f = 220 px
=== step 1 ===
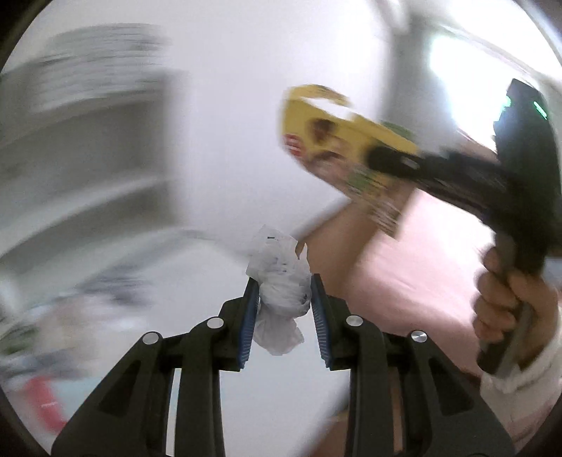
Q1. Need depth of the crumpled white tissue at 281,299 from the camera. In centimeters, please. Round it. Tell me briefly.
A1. Around 11 centimeters.

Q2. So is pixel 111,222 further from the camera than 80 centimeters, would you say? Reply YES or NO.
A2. NO

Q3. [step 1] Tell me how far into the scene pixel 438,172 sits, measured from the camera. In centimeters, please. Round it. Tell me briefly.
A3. Close to 11 centimeters.

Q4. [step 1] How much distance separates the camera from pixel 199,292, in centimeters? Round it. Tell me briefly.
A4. Approximately 32 centimeters.

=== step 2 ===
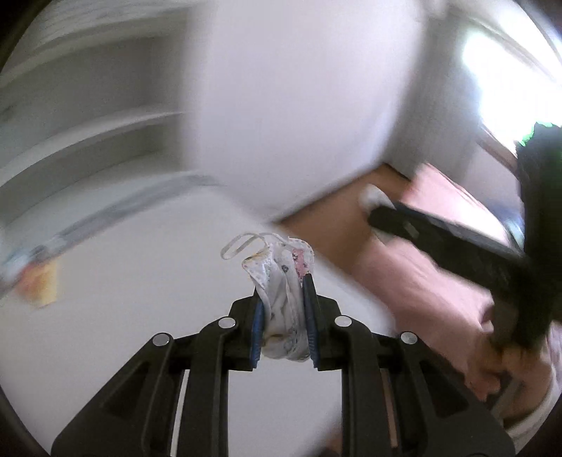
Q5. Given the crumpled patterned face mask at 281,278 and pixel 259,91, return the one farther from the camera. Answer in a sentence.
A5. The more distant is pixel 259,91.

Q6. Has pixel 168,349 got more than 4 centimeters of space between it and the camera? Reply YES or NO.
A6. YES

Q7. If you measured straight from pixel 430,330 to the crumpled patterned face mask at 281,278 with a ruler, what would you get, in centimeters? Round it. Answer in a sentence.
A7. My estimate is 73 centimeters.

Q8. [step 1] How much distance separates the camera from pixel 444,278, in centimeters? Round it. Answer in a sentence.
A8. It's roughly 74 centimeters from the lens.

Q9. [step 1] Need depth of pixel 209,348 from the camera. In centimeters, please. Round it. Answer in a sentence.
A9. It's 7 centimeters away.

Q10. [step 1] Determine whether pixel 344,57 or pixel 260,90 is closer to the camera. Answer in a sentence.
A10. I'd say pixel 260,90.

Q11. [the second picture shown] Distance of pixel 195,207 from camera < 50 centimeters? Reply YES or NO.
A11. YES

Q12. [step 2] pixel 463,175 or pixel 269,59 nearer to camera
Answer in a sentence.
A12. That would be pixel 269,59.

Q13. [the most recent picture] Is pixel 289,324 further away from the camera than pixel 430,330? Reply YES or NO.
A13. NO

